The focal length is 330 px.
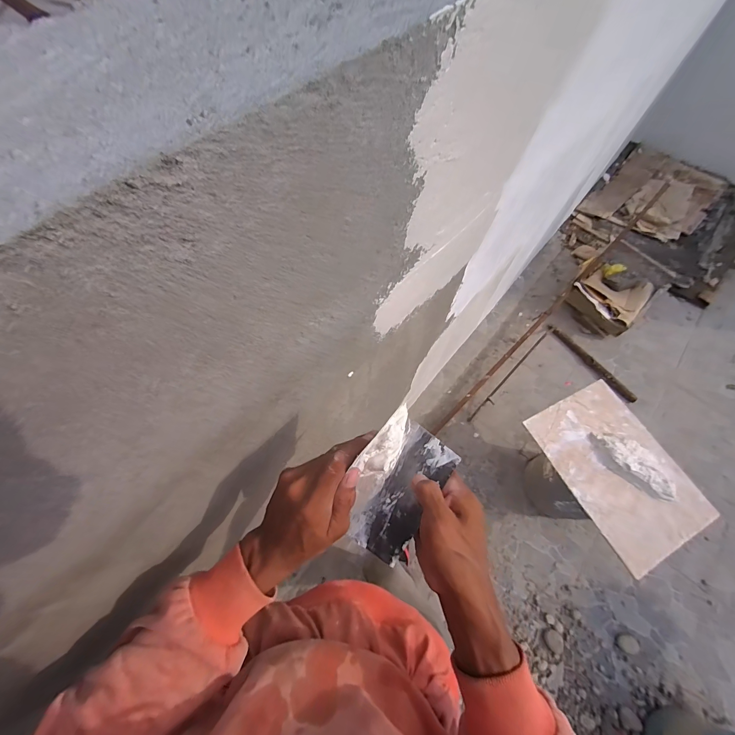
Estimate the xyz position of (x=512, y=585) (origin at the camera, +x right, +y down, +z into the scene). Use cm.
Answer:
(54.9, 82.6, 126.5)

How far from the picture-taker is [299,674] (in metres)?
0.328

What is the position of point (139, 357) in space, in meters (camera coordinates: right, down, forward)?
(-0.120, -0.005, 0.177)

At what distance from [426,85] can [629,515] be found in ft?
4.121

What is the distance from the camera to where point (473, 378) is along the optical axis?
5.138ft

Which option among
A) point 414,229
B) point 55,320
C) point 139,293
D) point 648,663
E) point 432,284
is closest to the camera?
point 55,320

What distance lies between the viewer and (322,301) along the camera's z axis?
0.300 meters

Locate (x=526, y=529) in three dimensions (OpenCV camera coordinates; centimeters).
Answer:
(62.6, 64.1, 131.9)

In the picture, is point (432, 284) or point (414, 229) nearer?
point (414, 229)

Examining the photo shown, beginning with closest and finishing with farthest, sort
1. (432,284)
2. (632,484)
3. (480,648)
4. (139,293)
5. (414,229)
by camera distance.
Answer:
(139,293)
(480,648)
(414,229)
(432,284)
(632,484)

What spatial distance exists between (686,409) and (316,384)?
1816 mm

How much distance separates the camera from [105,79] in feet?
0.497

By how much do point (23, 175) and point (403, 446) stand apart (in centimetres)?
33.4

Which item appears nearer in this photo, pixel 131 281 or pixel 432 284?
pixel 131 281

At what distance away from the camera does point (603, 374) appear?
1583 millimetres

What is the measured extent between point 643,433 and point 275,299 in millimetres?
1363

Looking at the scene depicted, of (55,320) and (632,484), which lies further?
(632,484)

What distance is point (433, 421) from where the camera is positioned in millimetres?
1496

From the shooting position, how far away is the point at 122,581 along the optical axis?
1.066 ft

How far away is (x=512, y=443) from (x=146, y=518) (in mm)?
1376

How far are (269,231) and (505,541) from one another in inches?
58.49

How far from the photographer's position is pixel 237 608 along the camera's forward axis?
298 mm

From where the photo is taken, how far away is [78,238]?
0.122 m
